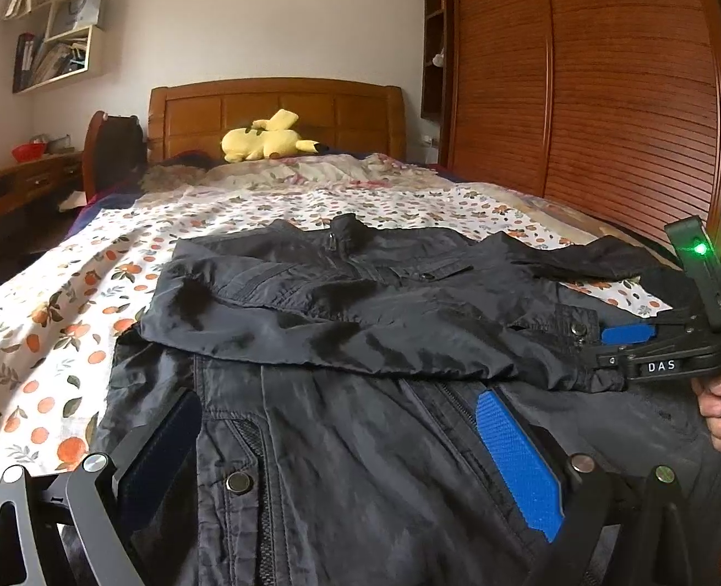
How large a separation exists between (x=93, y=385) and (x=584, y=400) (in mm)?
399

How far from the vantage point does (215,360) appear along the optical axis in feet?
0.836

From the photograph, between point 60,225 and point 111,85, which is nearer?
point 60,225

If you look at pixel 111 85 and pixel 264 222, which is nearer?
pixel 264 222

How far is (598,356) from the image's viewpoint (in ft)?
0.744

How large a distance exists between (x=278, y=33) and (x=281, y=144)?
802 millimetres

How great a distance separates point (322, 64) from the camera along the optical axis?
1.680 metres

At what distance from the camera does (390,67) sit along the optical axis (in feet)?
5.931

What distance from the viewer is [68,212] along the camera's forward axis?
101.7 cm

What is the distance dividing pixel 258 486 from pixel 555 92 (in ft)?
4.505

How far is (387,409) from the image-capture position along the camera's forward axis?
21.8 centimetres

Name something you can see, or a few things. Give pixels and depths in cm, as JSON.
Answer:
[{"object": "black jacket", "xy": [342, 421], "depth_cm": 21.1}, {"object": "yellow plush toy", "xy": [270, 141], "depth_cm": 151.5}, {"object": "wooden headboard", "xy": [245, 102], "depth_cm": 157.5}, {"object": "wooden wardrobe", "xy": [589, 91], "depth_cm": 78.0}]

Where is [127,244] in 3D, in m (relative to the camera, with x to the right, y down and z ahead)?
(-0.404, -0.086, 0.484)

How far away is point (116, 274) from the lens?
0.396 metres

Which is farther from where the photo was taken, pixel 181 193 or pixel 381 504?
pixel 181 193

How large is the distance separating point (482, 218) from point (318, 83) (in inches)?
56.80

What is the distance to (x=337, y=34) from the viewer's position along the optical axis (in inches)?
63.70

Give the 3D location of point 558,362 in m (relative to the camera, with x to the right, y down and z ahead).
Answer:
(0.162, 0.056, 0.236)
